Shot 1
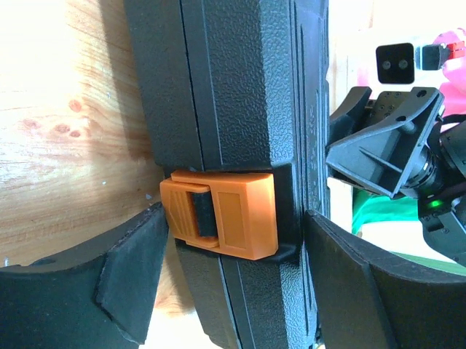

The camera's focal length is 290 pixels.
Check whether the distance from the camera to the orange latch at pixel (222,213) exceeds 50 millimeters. Yes.
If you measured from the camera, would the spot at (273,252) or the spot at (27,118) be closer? spot at (27,118)
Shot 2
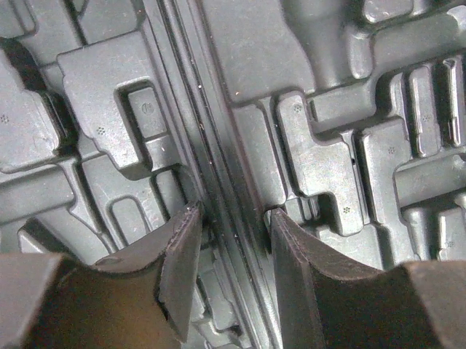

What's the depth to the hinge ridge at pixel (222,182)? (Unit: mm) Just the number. 138
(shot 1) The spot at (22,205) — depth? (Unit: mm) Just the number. 101
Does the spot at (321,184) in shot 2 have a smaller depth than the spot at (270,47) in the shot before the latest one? No.
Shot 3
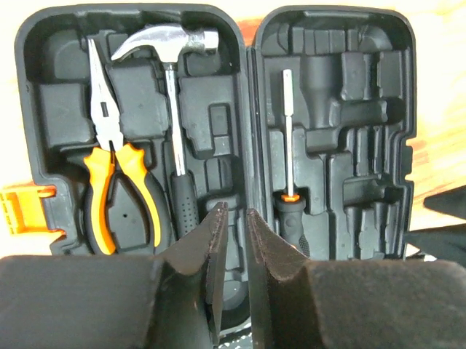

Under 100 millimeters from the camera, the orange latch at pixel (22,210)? No.
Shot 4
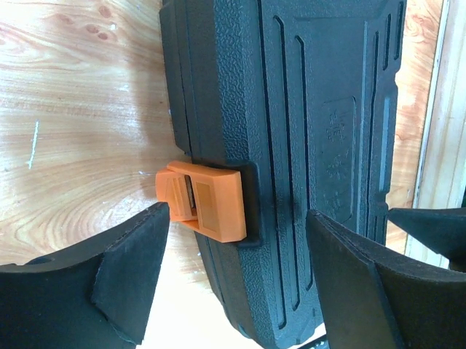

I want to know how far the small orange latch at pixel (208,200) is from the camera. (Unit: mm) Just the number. 137
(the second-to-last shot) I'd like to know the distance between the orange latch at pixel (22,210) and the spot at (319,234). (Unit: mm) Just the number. 244
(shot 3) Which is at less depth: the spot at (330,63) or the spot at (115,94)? spot at (115,94)
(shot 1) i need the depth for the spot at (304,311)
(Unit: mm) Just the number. 144
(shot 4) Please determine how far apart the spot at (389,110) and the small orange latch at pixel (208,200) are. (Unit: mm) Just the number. 133
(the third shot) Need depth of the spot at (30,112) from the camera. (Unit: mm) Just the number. 176
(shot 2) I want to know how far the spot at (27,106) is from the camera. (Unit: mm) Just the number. 120
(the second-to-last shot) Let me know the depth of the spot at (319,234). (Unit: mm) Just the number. 267
